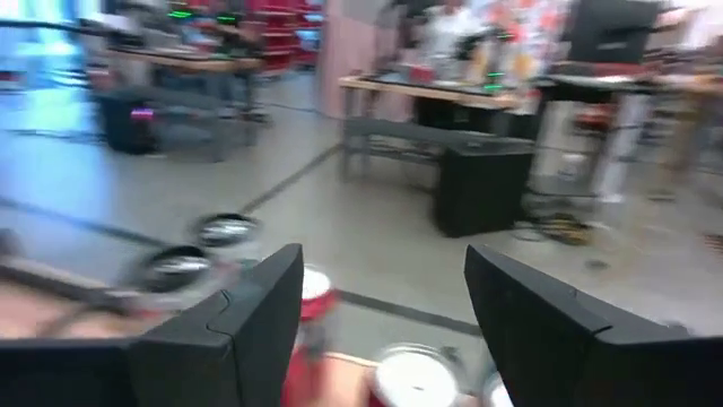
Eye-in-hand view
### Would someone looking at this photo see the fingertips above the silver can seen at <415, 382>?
yes

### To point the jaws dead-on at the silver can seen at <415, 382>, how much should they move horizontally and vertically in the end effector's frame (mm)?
right 23 mm and down 124 mm

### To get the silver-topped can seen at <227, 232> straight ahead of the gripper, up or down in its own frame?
down

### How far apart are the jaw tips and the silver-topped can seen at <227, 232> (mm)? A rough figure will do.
224 mm

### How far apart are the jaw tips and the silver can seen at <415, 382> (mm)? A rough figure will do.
145 mm

